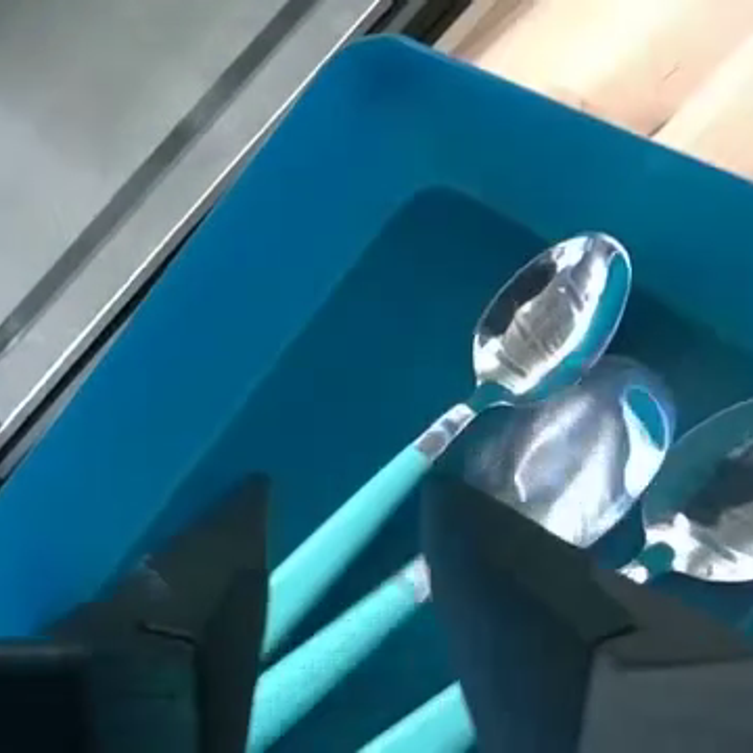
Report fingertip-to-silver spoon @ (553,314) range. [cm] Digits only.
12.4
Which way, up or down in its own camera frame, should the end effector shift to point directly at the pale-blue handle @ (318,561)?
down
Distance the end effector must still advance to come level with the pale-blue handle @ (318,561), in cm? Digits only.
9.2
